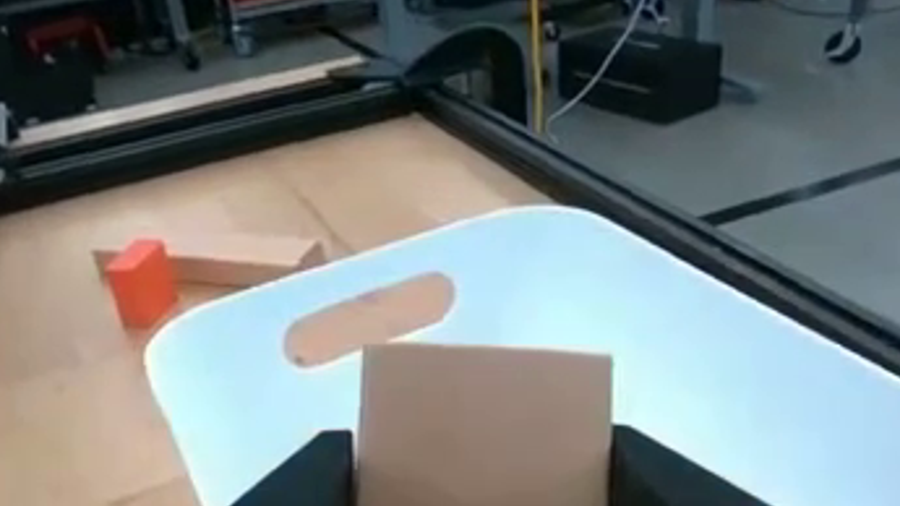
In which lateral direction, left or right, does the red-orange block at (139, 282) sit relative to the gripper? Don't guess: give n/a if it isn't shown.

left

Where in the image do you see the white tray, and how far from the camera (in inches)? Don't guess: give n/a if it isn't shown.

(799, 405), 7.5 inches

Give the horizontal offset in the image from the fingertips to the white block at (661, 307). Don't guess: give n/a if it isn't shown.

n/a

